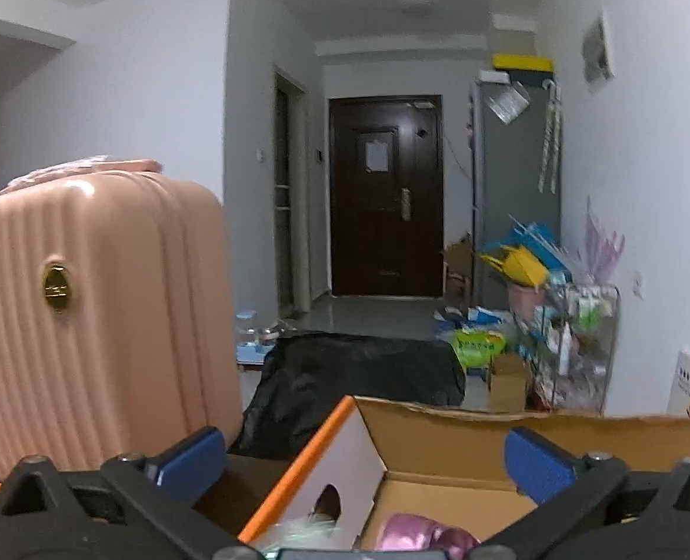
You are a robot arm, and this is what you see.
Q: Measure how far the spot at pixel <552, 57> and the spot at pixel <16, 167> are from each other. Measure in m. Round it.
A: around 4.1 metres
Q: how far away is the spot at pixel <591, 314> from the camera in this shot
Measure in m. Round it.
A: around 1.5 metres
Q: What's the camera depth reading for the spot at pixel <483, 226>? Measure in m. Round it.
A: around 2.6 metres
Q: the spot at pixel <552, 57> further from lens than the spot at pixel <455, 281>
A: no
